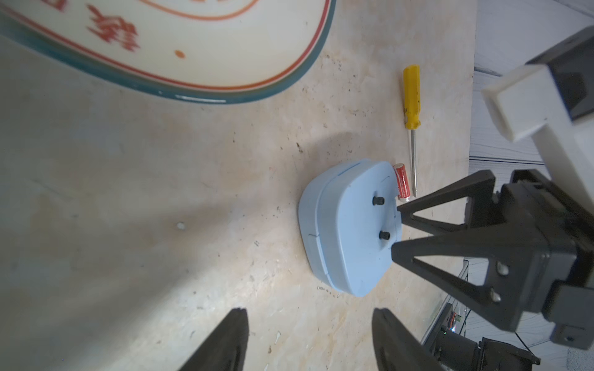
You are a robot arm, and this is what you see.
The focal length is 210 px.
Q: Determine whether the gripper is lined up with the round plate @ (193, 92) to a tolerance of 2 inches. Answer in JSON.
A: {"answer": false}
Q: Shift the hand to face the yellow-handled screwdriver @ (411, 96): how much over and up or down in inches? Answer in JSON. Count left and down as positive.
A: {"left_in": -5.1, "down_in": -3.0}
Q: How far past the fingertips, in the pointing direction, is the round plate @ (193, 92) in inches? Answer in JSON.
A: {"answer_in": 1.2}
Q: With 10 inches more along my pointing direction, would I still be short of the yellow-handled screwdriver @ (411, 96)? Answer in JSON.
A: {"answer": false}
